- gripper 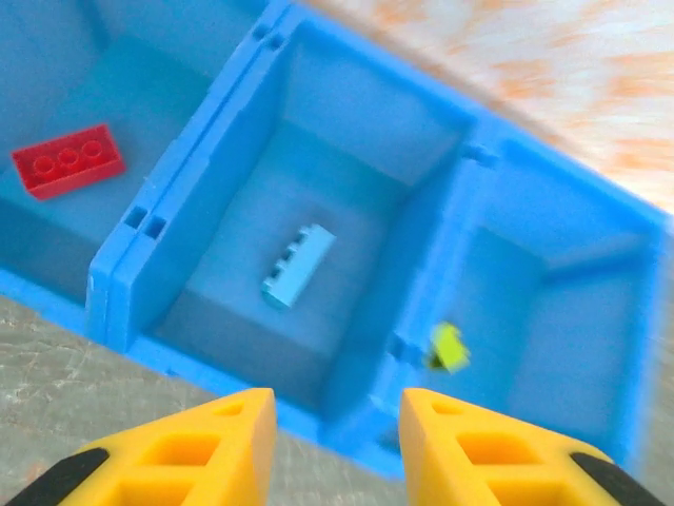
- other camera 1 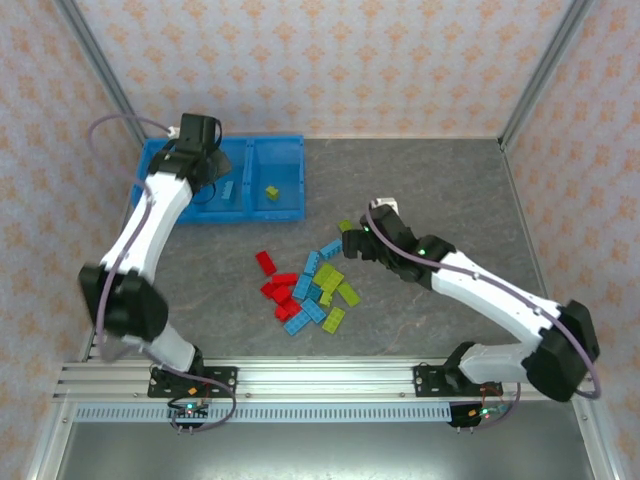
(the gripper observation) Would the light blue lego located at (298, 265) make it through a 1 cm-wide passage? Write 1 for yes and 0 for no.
0

